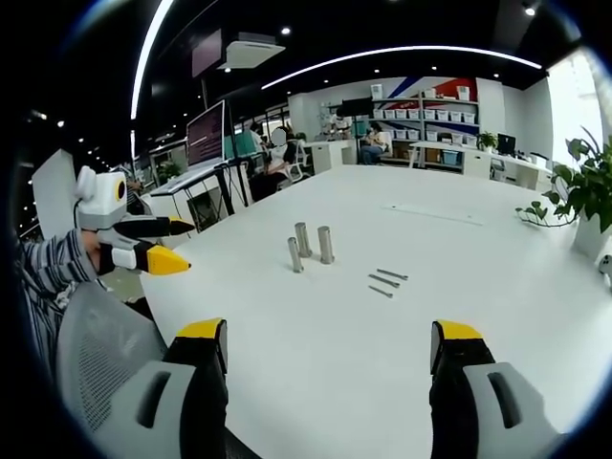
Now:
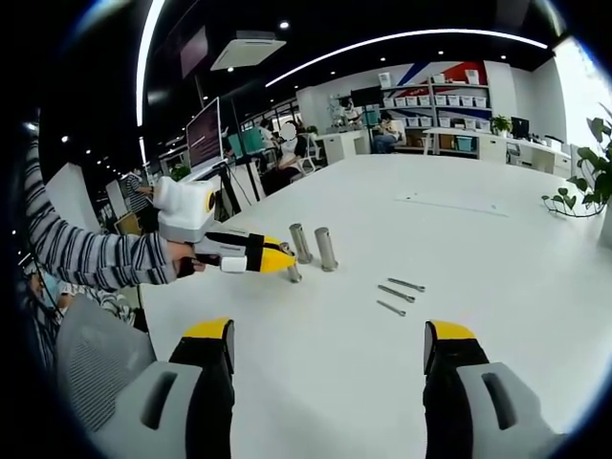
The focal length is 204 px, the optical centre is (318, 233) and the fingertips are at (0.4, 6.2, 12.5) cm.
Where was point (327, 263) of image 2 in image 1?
[326, 257]
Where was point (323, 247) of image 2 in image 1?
[323, 243]
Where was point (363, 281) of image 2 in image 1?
[357, 272]
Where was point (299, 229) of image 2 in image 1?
[303, 227]
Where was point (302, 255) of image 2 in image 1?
[303, 250]
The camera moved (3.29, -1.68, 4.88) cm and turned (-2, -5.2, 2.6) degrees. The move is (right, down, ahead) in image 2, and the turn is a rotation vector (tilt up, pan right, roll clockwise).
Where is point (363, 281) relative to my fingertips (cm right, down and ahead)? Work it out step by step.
Match in image 1: (357, 272)
Lens distortion: small
Corrected for the turn = (357, 272) rotated by (2, 5.2, -2.6) degrees = (378, 263)
Shift in y = 263 - 281 = -18 px
Pixels from centre = 263 - 233 = 30 px
Depth = (focal length * move down - pixels from centre * move ahead) / shift = (204 * (-1.68) - 30 * 4.88) / (-18) = (-342.72 - 146.4) / (-18) = -489.12 / (-18) = 27.2 cm
Right of the camera ~ 6.3 cm
Down from the camera ~ 6.6 cm
Offset = (right, down, depth) - fingertips = (6.3, 6.6, 27.2) - (0.4, 6.2, 12.5) = (5.9, 0.4, 14.7) cm
Between the fingers? no
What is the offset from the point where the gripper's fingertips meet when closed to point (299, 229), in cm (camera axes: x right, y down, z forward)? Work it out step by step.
Match in image 1: (303, 227)
Lens distortion: small
Corrected for the turn = (303, 227) rotated by (2, 5.2, -2.6) degrees = (321, 220)
Shift in x = 321 - 299 = 22 px
Pixels from centre = 321 - 318 = 3 px
Depth = (focal length * move right - pixels from centre * move ahead) / shift = (204 * 3.29 - 3 * 4.88) / 22 = (671.16 - 14.64) / 22 = 656.52 / 22 = 29.8 cm
Right of the camera = (x - centre x) * depth / focal length = (299 - 318) * 29.8 / 204 = -2.8 cm
Down from the camera = (y - centre y) * depth / focal length = (229 - 233) * 29.8 / 204 = -0.6 cm
Offset = (right, down, depth) - fingertips = (-2.8, -0.6, 29.8) - (0.4, 6.2, 12.5) = (-3.2, -6.8, 17.3) cm
Between the fingers? no
